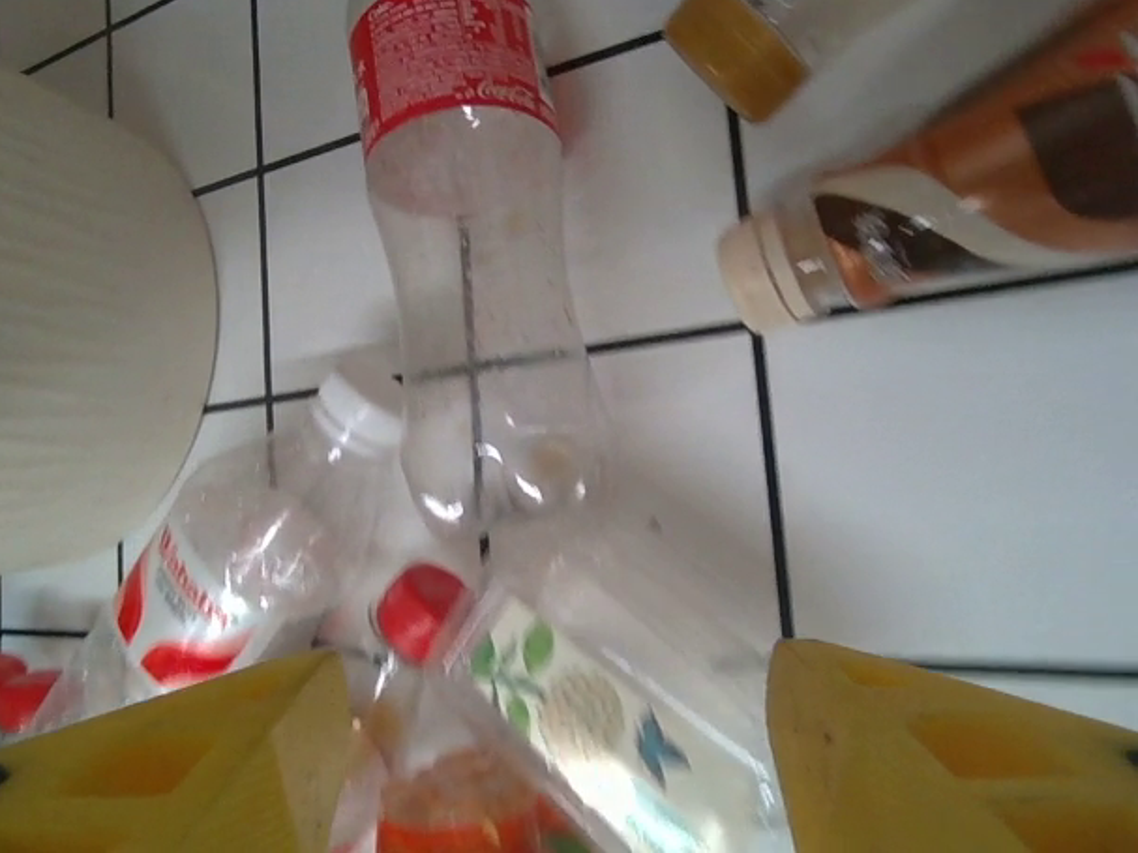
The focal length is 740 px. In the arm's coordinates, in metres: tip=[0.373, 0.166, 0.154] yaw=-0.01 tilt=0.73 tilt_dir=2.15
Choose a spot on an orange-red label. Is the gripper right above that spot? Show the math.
Orange-red label: at (449, 42)
Where the gripper would land: (763, 576)
Offset right in the image ≈ -0.069 m
Offset up in the image ≈ 0.154 m
Image right, in the arm's axes = (cos(yaw), sin(yaw)) = (cos(-0.01), sin(-0.01)) = (1.000, -0.010)
Image up, in the arm's axes = (-sin(yaw), cos(yaw)) = (0.010, 1.000)
Move = offset right × image right + offset up × image up = -0.069 × (1.000, -0.010) + 0.154 × (0.010, 1.000) = (-0.067, 0.155) m
Target = tip + move = (0.373, 0.166) + (-0.067, 0.155) = (0.306, 0.321) m
Distance to move = √((-0.067)² + 0.155²) = 0.169 m
Lined up (within 0.02 m)? 0.169 ≥ 0.02, so no
